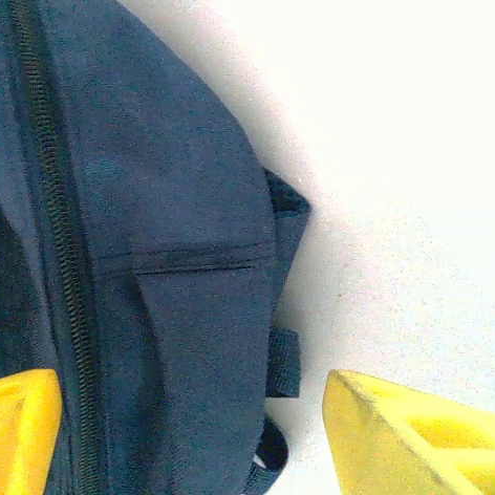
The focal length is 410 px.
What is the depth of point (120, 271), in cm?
12.5
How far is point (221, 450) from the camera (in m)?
0.140
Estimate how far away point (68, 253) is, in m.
0.117
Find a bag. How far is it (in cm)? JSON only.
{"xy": [68, 212], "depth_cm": 11.8}
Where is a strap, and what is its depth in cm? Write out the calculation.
Position in the image: (283, 382)
Opposite edges: (283, 328), (283, 396)
Size in pixels = 396 - 328 = 68 px
Actual size ≈ 2.7 cm
Depth = focal length · actual size / size in pixels = 410 · 2.7 / 68 = 16.3 cm
